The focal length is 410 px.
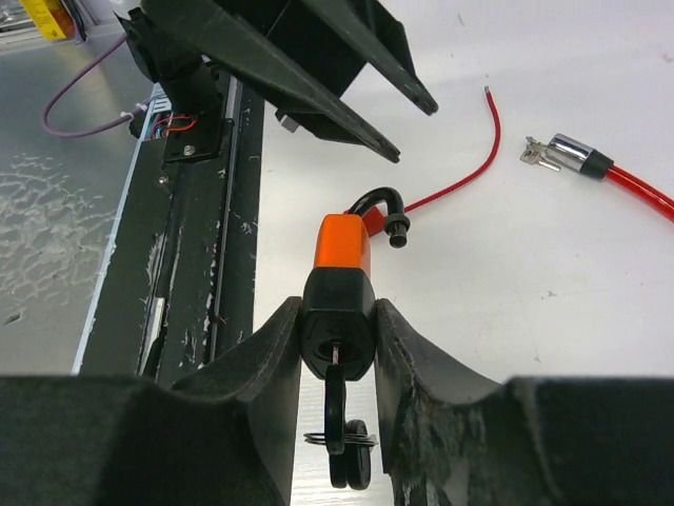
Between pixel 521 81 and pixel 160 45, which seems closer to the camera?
pixel 160 45

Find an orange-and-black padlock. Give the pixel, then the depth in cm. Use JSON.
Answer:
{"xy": [342, 248], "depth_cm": 13.5}

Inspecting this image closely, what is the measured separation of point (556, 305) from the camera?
34.7 centimetres

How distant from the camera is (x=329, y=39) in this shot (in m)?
0.203

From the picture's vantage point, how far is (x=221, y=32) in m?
0.169

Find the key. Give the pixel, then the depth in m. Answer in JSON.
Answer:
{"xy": [335, 407], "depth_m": 0.115}

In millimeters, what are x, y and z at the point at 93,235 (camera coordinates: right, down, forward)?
(-280, -25, 462)

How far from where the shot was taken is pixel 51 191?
512 mm

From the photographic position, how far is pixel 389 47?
200 millimetres

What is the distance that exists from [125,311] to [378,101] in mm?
375

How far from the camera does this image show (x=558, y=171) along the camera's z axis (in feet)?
1.372

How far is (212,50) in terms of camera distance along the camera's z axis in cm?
17.1

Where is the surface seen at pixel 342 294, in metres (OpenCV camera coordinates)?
(0.001, 0.011, 0.119)

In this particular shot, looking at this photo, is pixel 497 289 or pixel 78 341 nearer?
pixel 497 289

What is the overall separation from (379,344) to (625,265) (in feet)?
1.112

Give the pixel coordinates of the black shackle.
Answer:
(381, 206)

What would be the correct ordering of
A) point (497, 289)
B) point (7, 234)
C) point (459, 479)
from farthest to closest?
point (7, 234), point (497, 289), point (459, 479)

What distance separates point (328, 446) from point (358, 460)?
2.1 cm

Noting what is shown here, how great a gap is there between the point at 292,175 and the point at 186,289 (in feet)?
0.557

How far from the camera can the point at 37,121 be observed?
59.8cm
